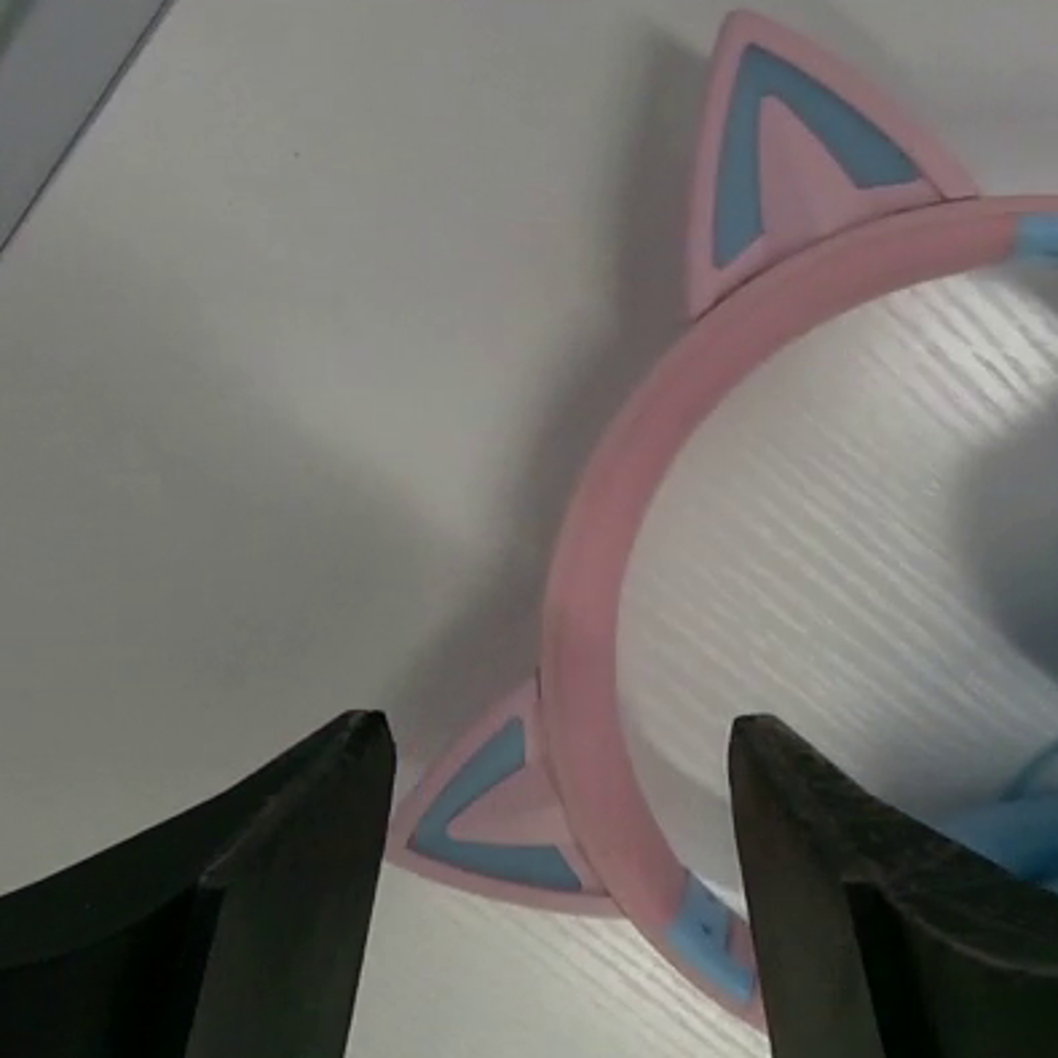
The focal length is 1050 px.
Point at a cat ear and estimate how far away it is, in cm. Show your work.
Pixel: (807, 154)
Opposite edges: (731, 15), (826, 236)
Size in the image = sqrt((826 - 731)^2 + (236 - 15)^2) = 241 px
Physical size: about 4.0 cm
Depth = focal length * physical size / size in the image = 1050 * 4.0 / 241 = 17.4 cm
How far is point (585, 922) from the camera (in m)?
0.244
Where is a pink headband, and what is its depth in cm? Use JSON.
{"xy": [831, 202], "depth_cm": 17.7}
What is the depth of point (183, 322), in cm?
20.8
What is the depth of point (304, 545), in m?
0.220
